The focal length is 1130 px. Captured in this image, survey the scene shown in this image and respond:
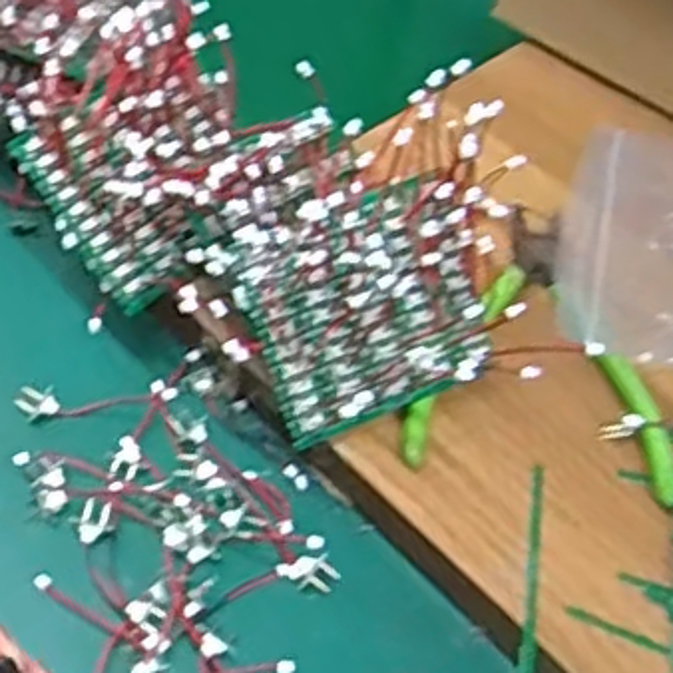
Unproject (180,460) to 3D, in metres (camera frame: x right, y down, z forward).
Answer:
(-0.062, 0.049, 0.447)

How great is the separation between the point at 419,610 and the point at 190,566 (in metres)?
0.09

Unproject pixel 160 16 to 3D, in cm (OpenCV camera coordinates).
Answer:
(-7.1, -12.9, 45.5)

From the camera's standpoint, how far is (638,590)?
1.356 ft

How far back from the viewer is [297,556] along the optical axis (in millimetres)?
430

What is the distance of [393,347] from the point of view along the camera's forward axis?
1.406 ft

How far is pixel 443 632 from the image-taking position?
0.42 meters

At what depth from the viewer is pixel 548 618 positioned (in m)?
0.40

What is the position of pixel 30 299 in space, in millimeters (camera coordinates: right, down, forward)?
(-133, -16, 487)

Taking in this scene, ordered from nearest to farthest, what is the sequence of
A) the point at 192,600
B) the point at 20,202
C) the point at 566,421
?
the point at 192,600 < the point at 566,421 < the point at 20,202

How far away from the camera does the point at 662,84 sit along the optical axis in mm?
566

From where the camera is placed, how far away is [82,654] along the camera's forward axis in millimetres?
397

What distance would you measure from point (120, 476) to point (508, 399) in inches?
6.18

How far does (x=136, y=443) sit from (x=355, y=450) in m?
0.09

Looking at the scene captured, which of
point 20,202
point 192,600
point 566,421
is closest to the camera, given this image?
point 192,600

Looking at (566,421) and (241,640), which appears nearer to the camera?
(241,640)

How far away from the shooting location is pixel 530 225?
1.665ft

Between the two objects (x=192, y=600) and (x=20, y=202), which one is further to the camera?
(x=20, y=202)

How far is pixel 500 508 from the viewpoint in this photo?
1.404 feet

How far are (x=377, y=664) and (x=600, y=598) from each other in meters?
0.08

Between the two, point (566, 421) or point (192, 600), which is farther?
point (566, 421)

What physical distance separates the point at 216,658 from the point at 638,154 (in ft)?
1.03
